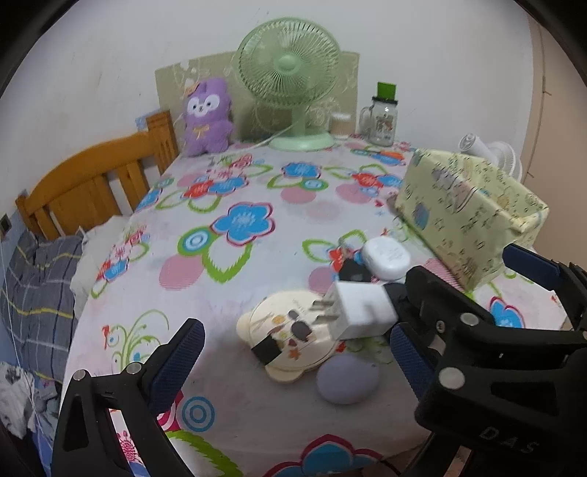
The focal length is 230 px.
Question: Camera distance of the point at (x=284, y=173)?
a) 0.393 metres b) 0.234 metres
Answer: a) 0.393 metres

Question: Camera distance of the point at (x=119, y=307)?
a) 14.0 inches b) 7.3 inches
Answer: b) 7.3 inches

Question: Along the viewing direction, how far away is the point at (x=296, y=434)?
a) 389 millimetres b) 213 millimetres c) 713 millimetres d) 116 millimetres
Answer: d) 116 millimetres

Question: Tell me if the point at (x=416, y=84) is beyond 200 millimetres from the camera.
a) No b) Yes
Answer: b) Yes

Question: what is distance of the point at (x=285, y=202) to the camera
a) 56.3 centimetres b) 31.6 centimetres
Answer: b) 31.6 centimetres

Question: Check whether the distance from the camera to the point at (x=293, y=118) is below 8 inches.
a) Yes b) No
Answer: b) No

